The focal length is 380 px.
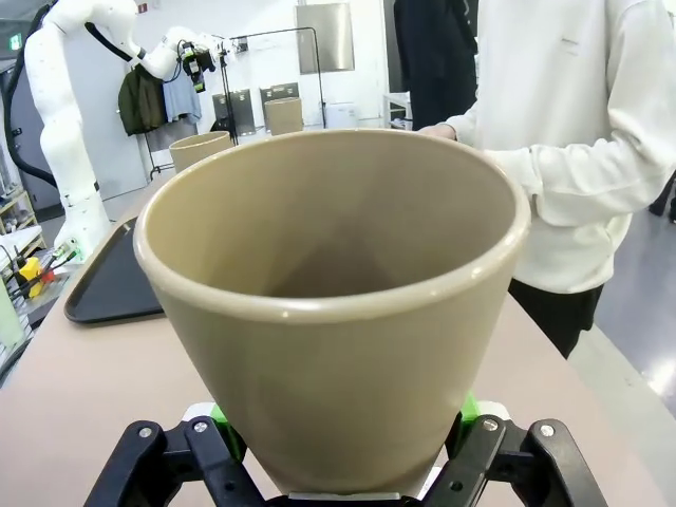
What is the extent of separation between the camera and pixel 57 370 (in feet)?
1.091

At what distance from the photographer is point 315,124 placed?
13.437 feet

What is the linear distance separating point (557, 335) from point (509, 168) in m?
0.330

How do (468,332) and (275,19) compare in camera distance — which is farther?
(275,19)

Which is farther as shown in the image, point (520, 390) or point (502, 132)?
point (502, 132)

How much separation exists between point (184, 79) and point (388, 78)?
2.248m

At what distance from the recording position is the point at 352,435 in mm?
70

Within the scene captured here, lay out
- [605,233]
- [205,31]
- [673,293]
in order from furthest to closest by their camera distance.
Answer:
[205,31]
[673,293]
[605,233]

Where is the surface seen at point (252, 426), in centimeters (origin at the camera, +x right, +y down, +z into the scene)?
(-1.9, 3.4, 7.6)

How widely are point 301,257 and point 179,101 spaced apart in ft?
13.502

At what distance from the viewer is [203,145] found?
45.1cm

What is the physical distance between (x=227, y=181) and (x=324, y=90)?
429.3 cm

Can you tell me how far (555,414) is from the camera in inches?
9.99

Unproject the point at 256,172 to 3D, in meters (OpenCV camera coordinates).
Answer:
(-0.024, -0.027, 0.105)

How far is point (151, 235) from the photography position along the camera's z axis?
72 millimetres

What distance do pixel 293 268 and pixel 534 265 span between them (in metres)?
0.538

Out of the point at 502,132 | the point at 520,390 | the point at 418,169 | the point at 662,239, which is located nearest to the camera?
the point at 418,169

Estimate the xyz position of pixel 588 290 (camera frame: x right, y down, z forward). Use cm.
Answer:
(41.7, 4.1, 55.2)

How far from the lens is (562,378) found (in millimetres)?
284

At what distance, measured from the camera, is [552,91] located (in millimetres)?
450

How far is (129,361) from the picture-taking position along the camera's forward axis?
0.346m

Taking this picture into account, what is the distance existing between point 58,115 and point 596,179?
1.087m

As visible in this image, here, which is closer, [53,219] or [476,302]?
[476,302]
